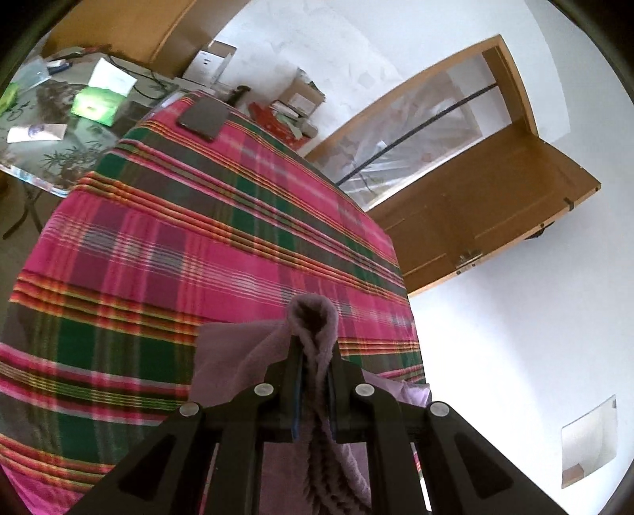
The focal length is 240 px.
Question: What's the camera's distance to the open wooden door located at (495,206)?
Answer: 43.2 in

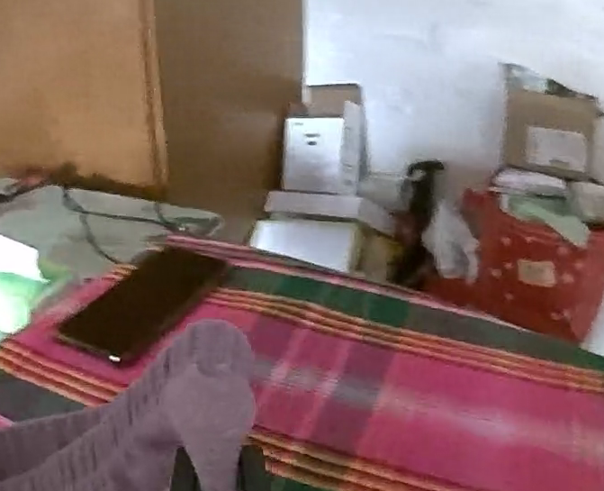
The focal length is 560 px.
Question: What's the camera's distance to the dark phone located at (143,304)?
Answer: 17.5 in

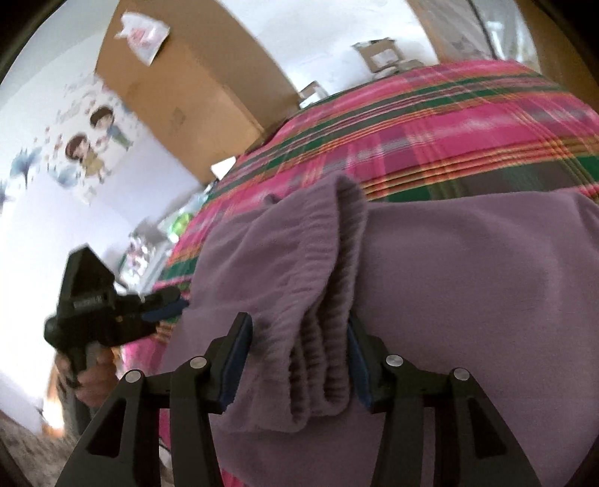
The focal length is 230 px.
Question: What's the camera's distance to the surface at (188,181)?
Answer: 61.8 in

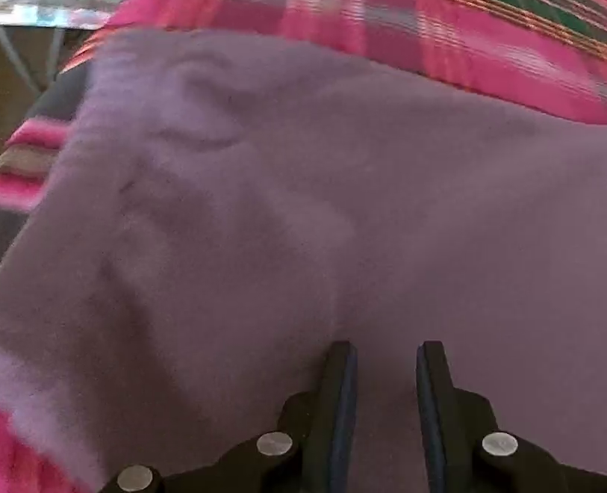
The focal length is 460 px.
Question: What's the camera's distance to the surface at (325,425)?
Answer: 3.3 in

